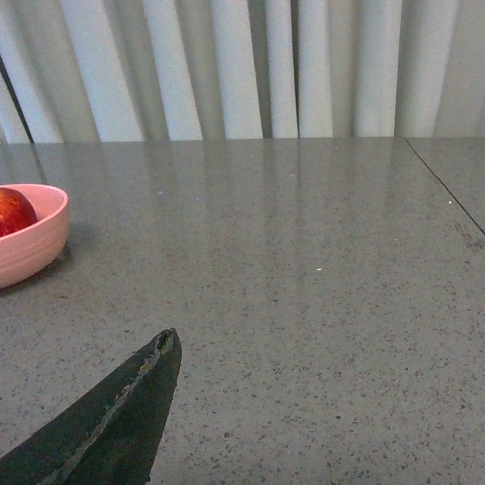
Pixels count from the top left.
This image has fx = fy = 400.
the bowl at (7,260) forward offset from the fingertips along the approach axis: 17.2 cm.
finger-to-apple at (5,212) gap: 33.7 cm.
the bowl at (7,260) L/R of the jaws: Left.
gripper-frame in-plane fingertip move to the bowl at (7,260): Left: 22.3 cm and down: 8.5 cm.
